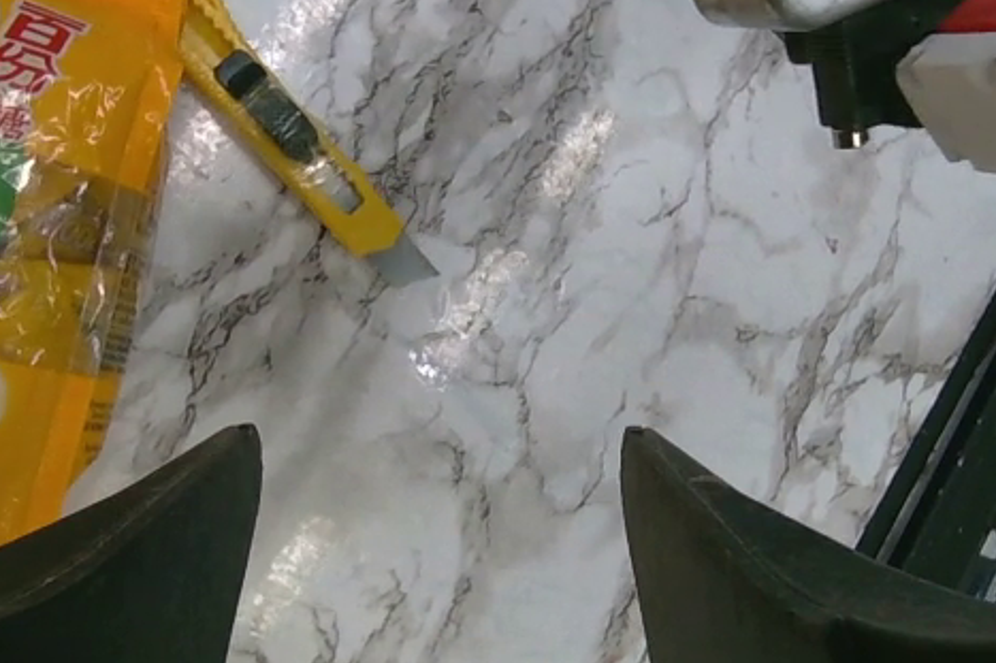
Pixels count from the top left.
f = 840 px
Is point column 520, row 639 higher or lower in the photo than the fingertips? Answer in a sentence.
In the photo, point column 520, row 639 appears lower than the fingertips.
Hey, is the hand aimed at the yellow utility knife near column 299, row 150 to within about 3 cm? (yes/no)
no
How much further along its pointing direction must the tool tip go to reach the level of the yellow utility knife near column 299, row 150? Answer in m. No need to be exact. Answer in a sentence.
Moving straight along its axis, the tool tip reaches the level of the yellow utility knife near column 299, row 150 after 0.15 m.
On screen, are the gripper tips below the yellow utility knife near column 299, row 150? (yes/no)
Yes.
